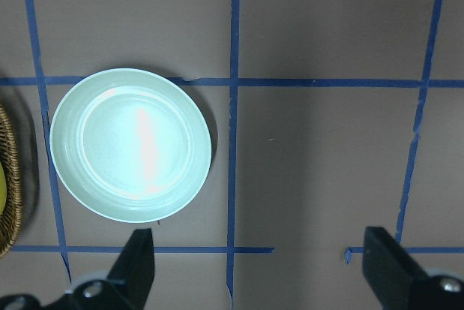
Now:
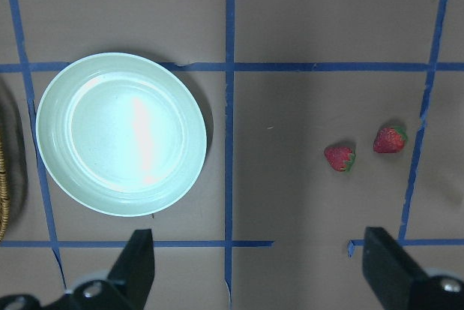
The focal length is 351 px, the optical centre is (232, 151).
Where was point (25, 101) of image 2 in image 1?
[39, 112]
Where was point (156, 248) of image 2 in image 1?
[160, 253]
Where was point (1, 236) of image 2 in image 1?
[14, 241]
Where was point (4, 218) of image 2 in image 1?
[17, 223]
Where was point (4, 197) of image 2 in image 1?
[17, 203]
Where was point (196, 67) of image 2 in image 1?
[202, 82]
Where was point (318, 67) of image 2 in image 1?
[317, 83]
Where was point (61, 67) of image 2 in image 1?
[75, 81]
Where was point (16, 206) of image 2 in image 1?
[28, 212]
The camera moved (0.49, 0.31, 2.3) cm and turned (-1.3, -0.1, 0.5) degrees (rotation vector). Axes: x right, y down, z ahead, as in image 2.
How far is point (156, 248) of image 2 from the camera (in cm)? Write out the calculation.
Same point in image 1: (160, 253)
Lens distortion: small
With the camera's turn undone = (160, 253) rotated by (1.3, 0.1, -0.5) degrees = (162, 245)
Disparity in x = 162 - 156 = 6 px, too small to triangulate
Depth by eye ~ 48.5 cm
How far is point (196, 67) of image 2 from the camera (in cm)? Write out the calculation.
Same point in image 1: (202, 82)
Lens distortion: small
With the camera's turn undone = (202, 82) rotated by (1.3, 0.1, -0.5) degrees = (202, 74)
Disparity in y = 74 - 67 = 7 px, too small to triangulate
Depth by eye ~ 41.0 cm
